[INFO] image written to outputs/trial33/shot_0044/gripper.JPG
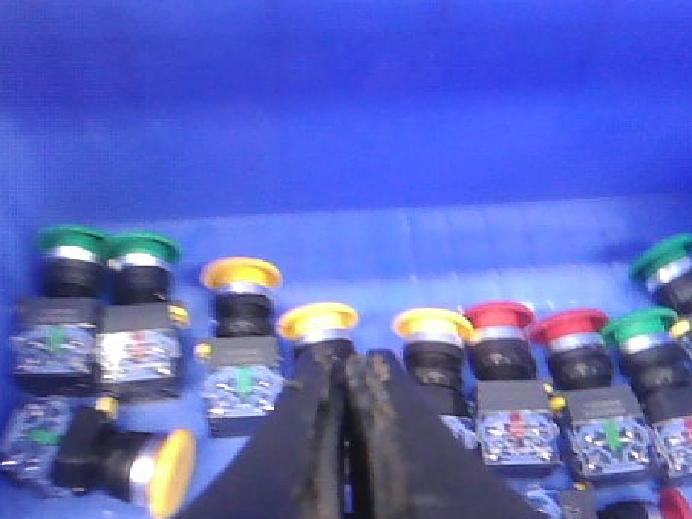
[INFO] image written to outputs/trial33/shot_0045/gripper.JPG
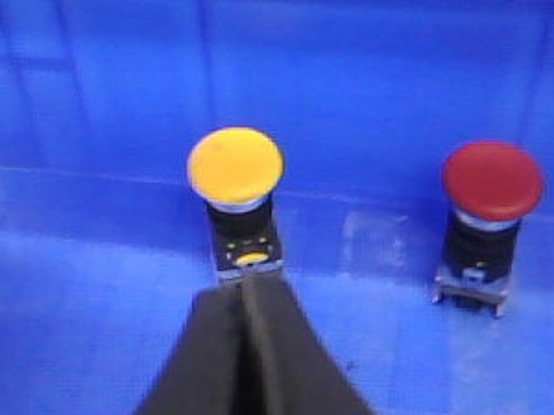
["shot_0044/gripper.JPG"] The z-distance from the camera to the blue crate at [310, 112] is 34.9 centimeters.
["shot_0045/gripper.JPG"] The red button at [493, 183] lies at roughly 34.5 centimeters from the camera.
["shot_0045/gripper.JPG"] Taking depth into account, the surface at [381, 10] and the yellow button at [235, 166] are 8.3 centimeters apart.
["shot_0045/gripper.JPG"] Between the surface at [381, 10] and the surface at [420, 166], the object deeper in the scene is the surface at [420, 166].
